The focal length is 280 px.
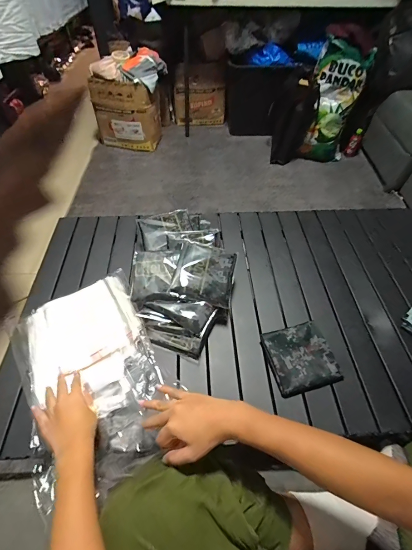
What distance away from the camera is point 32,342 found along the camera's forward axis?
1.850ft

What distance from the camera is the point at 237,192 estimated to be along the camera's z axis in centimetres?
166.8

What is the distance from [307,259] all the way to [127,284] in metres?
0.457

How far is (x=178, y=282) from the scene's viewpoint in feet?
2.010

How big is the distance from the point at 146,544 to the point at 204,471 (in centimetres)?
10.3

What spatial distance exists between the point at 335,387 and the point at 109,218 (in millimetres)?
697

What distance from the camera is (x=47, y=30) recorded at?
1213 mm

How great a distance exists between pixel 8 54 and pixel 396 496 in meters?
1.425

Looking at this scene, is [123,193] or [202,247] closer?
[202,247]

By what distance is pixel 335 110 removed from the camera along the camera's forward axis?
1617 millimetres

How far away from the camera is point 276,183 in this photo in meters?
1.650

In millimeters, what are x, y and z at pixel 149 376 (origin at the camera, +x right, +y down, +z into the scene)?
(-108, 192, 538)

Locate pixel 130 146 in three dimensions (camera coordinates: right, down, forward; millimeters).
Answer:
(-500, -856, 1883)

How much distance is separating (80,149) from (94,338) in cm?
180.4

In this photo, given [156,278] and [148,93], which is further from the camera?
[148,93]

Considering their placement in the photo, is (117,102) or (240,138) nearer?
(117,102)

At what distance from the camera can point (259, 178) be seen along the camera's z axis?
171.8 centimetres

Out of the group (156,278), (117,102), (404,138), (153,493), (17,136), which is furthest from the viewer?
(17,136)

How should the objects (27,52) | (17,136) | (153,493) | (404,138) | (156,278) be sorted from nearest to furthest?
(153,493) → (156,278) → (27,52) → (404,138) → (17,136)

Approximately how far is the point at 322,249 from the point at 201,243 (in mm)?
334

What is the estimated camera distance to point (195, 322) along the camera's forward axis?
571mm

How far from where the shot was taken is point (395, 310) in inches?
25.13

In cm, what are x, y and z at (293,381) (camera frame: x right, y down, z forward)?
(16.3, 19.7, 52.6)
